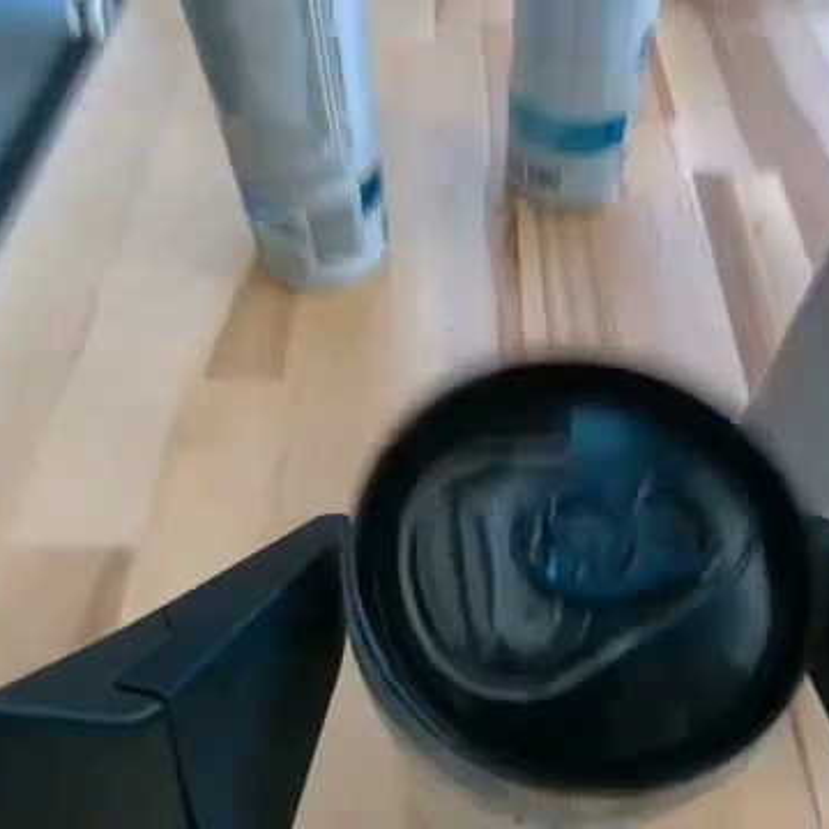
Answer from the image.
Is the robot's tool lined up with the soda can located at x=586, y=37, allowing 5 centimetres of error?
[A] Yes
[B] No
B
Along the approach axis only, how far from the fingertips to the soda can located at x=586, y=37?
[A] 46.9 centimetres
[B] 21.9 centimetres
B
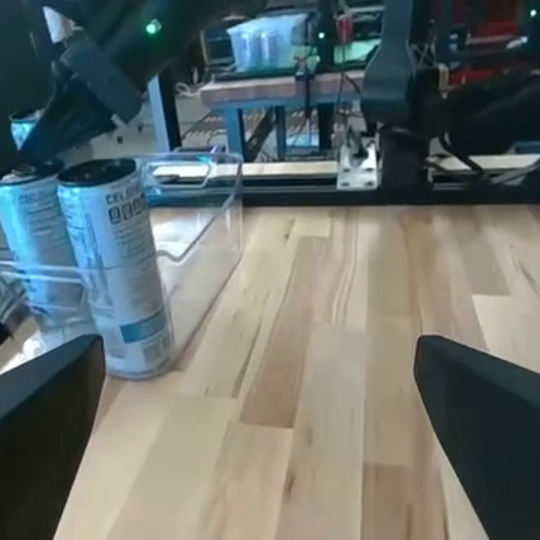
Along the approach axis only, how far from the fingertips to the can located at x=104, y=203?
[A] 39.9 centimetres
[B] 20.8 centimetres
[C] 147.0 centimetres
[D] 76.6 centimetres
B
